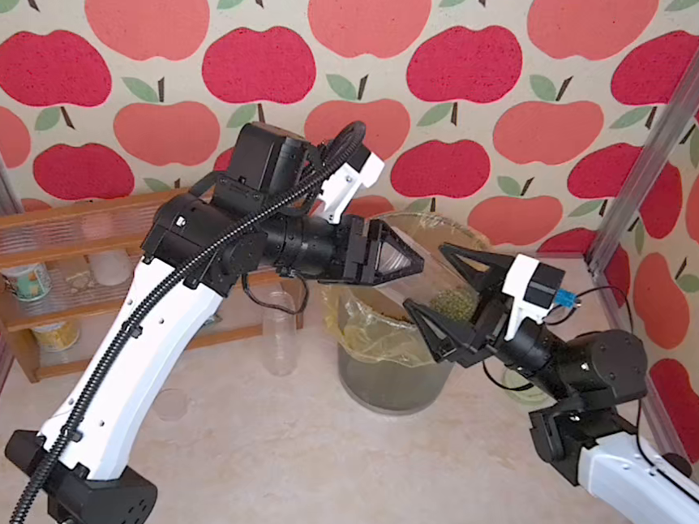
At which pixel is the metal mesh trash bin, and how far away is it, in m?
(379, 386), 1.000 m
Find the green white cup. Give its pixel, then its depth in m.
(32, 282), 0.929 m
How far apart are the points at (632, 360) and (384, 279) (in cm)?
24.0
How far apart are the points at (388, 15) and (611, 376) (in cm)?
65.1
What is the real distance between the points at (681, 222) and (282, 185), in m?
0.84
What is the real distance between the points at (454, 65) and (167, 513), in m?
0.84
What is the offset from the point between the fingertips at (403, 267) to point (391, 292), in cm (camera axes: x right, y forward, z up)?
-1.3, -0.1, -2.7
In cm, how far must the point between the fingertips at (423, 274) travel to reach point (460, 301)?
5.9
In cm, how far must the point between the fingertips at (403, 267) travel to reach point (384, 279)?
7.3
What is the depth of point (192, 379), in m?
1.05
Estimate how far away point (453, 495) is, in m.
0.91
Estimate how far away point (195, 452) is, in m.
0.96
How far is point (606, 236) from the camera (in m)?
1.20
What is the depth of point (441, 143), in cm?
108.8
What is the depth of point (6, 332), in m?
0.92
